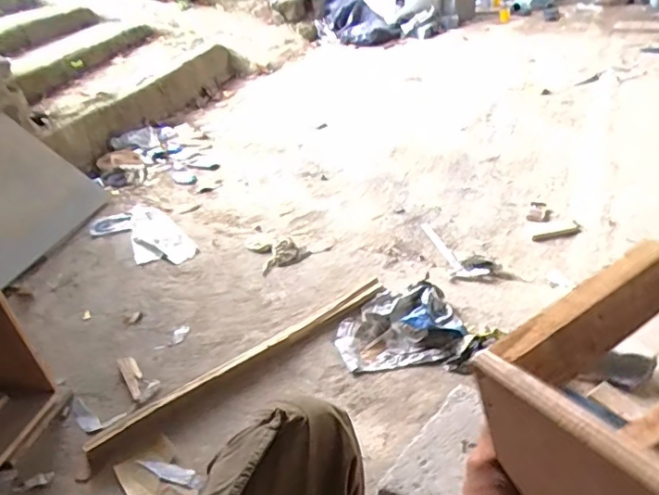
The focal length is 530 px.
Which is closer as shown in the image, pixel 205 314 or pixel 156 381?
pixel 156 381

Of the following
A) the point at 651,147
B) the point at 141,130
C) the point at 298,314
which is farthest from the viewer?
the point at 141,130

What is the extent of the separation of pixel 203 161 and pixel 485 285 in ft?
4.840

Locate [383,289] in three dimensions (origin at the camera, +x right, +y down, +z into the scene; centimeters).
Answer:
(14.5, 11.3, 140.9)

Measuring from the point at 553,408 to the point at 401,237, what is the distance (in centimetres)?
138.2

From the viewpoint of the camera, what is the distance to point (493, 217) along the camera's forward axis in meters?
1.735

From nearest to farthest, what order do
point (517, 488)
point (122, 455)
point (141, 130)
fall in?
point (517, 488) → point (122, 455) → point (141, 130)

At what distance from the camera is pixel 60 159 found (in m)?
1.986

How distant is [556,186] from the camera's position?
1.863 metres

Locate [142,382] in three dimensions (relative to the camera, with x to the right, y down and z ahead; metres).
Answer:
(-0.441, 0.318, 1.247)

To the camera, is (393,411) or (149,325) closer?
(393,411)

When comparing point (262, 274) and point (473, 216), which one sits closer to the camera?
point (262, 274)

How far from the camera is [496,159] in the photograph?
84.82 inches

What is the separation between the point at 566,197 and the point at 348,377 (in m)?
1.080

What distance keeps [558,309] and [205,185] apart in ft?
6.169

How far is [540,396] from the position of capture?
355 millimetres

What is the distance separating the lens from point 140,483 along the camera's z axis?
102.5cm

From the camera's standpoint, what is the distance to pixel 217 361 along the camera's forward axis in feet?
4.146

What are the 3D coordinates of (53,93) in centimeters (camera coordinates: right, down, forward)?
(-126.7, -70.7, 242.0)

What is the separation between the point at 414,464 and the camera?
0.836 meters

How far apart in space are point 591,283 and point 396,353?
2.676 feet

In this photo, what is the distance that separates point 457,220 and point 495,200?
0.175 m

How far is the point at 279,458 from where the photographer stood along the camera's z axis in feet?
1.569
